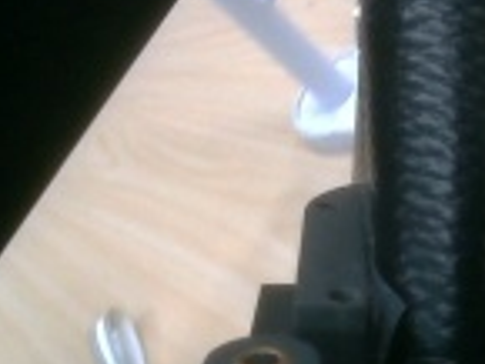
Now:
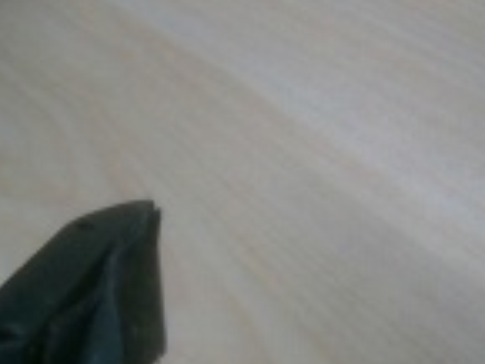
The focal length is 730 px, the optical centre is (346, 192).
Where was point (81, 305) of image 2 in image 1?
on the gripper
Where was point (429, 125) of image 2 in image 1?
out of view
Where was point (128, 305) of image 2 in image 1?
on the gripper
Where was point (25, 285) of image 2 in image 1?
on the gripper
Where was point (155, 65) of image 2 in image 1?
out of view
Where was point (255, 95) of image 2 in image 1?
out of view
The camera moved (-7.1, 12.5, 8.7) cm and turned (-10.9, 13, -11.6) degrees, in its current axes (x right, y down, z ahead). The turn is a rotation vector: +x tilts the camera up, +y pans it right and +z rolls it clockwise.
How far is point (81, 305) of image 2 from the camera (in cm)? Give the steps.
Same point in image 1: it moves with the camera, so can't triangulate
Estimated depth ≈ 7.4 cm
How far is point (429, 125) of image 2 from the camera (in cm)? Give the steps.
Same point in image 1: out of view, so can't triangulate
Estimated depth ≈ 16.2 cm
